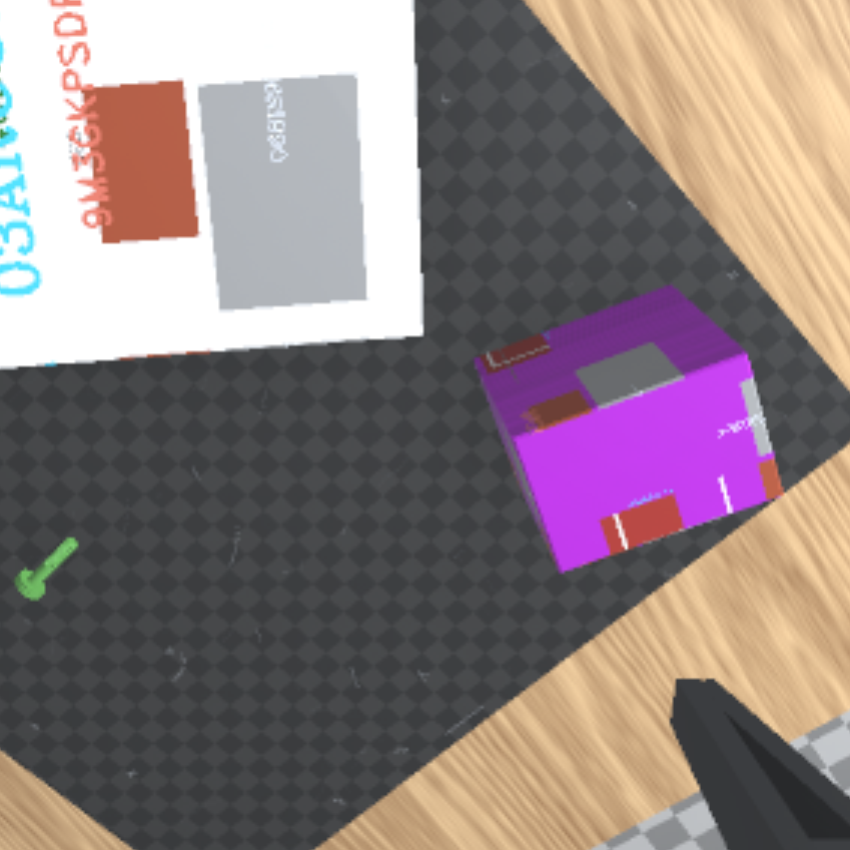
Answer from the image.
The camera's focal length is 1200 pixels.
- the book camera depth: 35.4 centimeters.
- the book left/right of gripper: Left.
- Hand cam up/down from the tool axis for the book: Up.
- sideways offset of the box at [629, 425] from fingertips: 10.9 centimeters right.
- the box at [629, 425] offset from the gripper tips along pointing direction: 21.4 centimeters.
- the bolt along-axis distance ahead of gripper: 27.7 centimeters.
